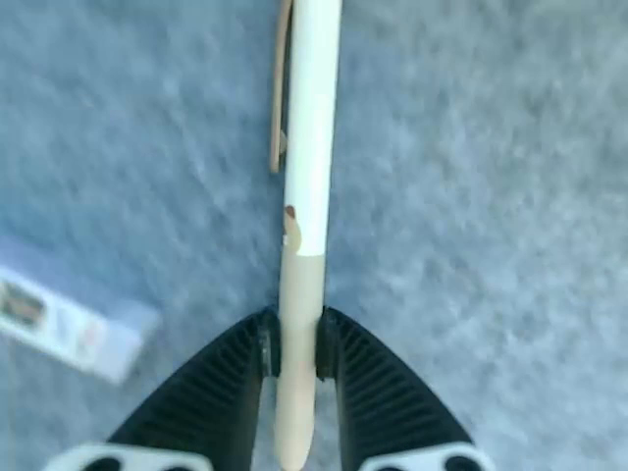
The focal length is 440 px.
Operator: Estimate the camera's range to the pen at (309, 148).
[a] 48 millimetres
[b] 102 millimetres
[c] 218 millimetres
[d] 465 millimetres
Robot: [b]
Operator: Distance, the pen at (309, 148) to the surface at (148, 338)?
[a] 122 millimetres
[b] 329 millimetres
[c] 200 millimetres
[d] 74 millimetres
Robot: [d]
Operator: Depth to the surface at (347, 310), please.
[a] 126 millimetres
[b] 256 millimetres
[c] 520 millimetres
[d] 1057 millimetres
Robot: [a]
